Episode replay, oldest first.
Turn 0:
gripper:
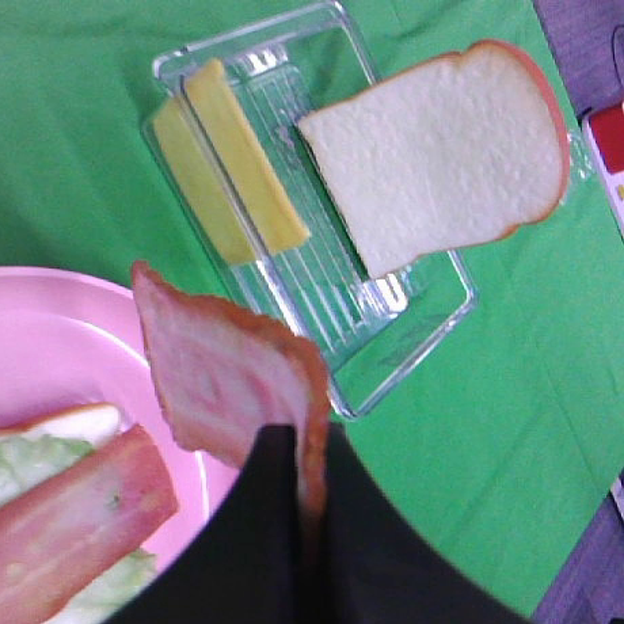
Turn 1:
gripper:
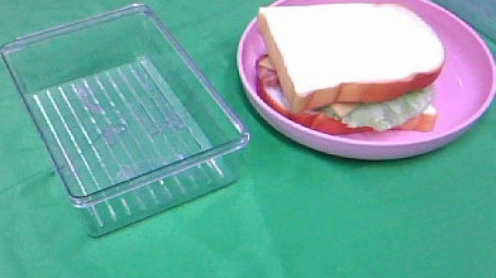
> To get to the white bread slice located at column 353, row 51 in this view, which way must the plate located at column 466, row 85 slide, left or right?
Left
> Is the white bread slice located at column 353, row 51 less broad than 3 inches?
Nope
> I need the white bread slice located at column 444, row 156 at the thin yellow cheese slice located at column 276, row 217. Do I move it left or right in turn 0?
Left
